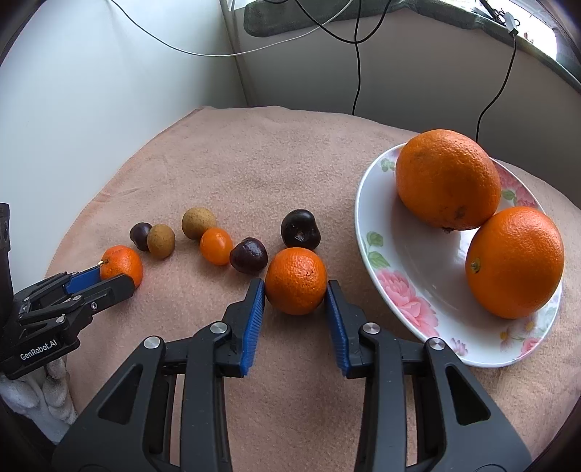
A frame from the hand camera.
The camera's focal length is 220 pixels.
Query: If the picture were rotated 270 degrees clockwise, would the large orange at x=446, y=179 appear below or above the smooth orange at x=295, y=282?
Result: above
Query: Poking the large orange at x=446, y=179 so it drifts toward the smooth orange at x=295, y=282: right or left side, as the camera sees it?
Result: right
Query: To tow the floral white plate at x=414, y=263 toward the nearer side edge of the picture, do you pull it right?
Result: yes
